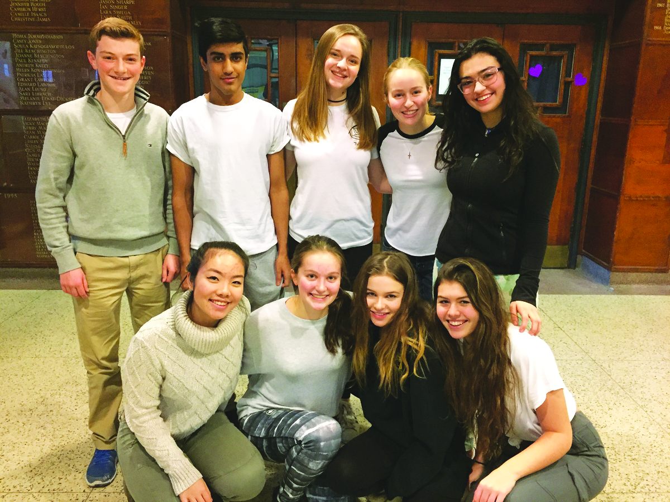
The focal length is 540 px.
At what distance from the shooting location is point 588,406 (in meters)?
2.55

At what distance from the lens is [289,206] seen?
89.7 inches

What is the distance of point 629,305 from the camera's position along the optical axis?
3.79 metres

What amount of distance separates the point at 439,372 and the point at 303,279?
1.76 ft

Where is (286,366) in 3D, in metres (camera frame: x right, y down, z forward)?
(-0.16, 0.39, 1.84)

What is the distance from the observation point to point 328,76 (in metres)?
2.02

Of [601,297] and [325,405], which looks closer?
[325,405]

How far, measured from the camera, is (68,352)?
3.01m

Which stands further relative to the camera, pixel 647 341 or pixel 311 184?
pixel 647 341

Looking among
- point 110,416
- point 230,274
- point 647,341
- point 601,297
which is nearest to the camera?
point 230,274

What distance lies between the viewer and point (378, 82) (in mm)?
4234

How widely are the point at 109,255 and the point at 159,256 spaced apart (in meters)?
0.19

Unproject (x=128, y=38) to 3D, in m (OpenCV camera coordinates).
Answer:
(-0.72, -0.74, 1.87)

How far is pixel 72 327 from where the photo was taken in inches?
131

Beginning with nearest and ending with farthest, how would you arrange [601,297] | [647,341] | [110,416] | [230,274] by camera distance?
[230,274] < [110,416] < [647,341] < [601,297]

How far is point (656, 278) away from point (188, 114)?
385 cm

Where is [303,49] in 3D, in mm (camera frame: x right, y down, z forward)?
(-243, -1556, 4160)

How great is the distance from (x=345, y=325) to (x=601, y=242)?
323cm

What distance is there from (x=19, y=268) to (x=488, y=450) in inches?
152

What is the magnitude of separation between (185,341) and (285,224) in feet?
2.12

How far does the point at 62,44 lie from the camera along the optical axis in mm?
3744

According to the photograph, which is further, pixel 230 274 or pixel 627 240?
pixel 627 240

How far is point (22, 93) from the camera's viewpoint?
3.85 meters
